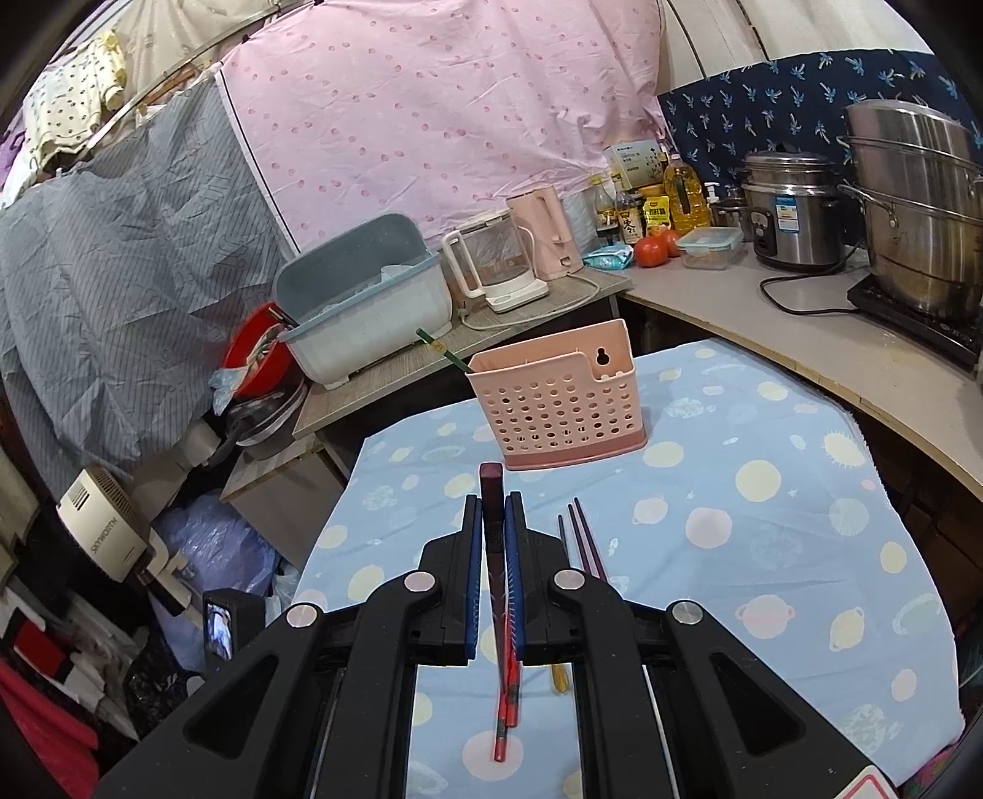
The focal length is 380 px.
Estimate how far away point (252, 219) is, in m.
0.791
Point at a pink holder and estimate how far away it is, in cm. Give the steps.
Position in the image: (556, 409)
Edges: (485, 418), (637, 382)
Span in the image = √((637 − 485)² + (418 − 382)²) = 156 px
Real span ≈ 18.0 cm
Distance = focal length × real span / span in the image = 380 × 18.0 / 156 = 43.8 cm
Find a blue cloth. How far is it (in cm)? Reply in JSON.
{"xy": [768, 554], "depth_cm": 25.7}
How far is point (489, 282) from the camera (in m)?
0.873
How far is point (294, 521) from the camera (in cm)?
88.4
